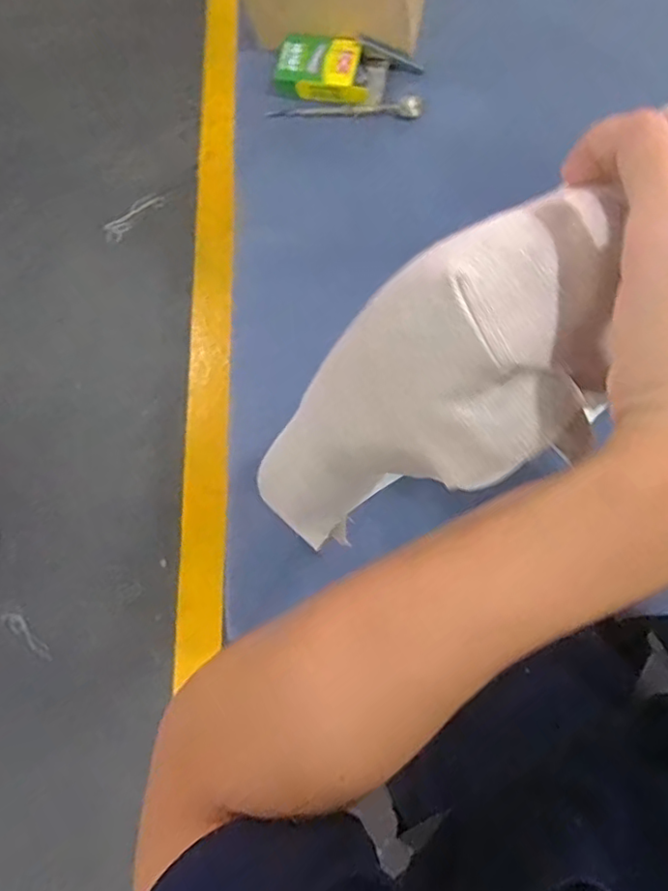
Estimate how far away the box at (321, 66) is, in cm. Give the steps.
Opposite edges: (273, 78), (367, 79)
Actual span ≈ 12.7 cm
Span in pixels = sqrt((367 - 273)^2 + (79 - 78)^2) = 94 px
Focal length ≈ 610 px
Depth = focal length * actual span / span in pixels = 610 * 12.7 / 94 = 82.4 cm
